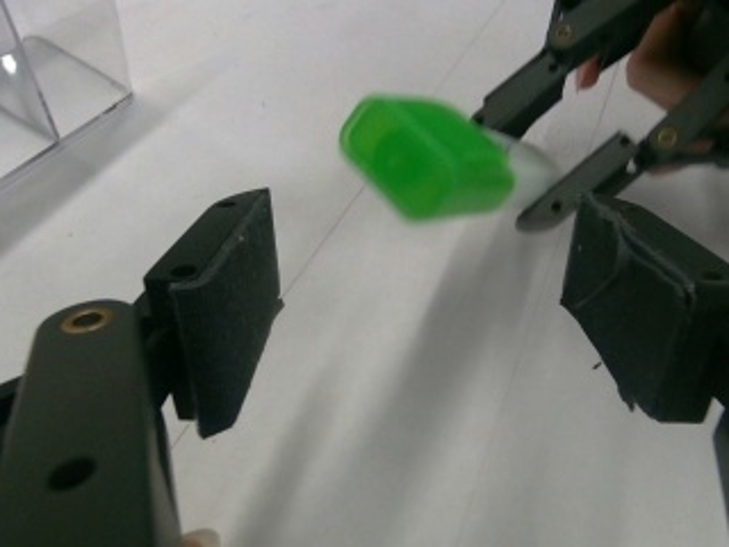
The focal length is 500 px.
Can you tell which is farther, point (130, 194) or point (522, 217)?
point (130, 194)

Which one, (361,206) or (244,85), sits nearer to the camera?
(361,206)

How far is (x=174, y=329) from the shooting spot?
0.257 feet

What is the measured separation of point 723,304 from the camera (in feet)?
0.229

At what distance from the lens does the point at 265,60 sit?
0.258 metres

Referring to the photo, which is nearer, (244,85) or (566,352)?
(566,352)

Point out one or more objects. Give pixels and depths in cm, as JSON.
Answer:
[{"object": "green cap", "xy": [427, 158], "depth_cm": 11.1}]

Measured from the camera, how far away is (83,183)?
0.197 m

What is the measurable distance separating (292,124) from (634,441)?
20.1cm

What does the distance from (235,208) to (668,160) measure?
0.122 metres

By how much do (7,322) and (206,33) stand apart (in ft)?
0.567

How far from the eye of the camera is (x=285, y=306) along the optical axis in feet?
0.610

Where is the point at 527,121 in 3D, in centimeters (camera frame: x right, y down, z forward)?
(5.6, -5.2, 16.6)

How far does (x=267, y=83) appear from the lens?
24.9 cm

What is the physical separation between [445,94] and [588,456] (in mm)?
199

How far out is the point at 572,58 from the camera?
6.31 inches

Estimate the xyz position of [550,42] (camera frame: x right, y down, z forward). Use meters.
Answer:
(0.060, -0.075, 0.157)

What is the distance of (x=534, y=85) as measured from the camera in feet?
0.506
